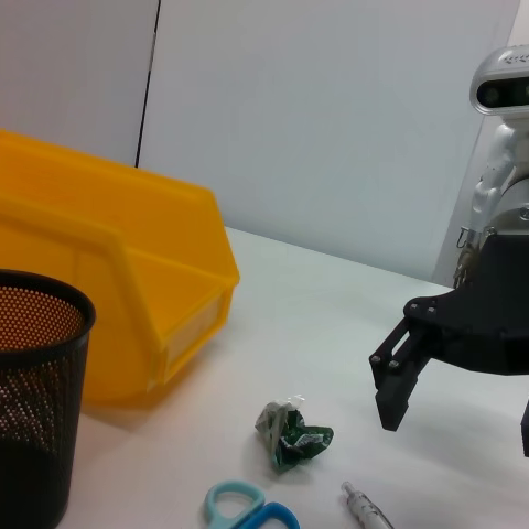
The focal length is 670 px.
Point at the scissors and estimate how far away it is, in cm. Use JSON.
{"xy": [261, 511], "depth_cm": 35.1}
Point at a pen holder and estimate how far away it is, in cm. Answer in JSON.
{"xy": [12, 330], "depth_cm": 33.3}
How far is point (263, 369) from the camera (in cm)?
50.6
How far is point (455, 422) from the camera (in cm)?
49.2
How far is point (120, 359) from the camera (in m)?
0.393
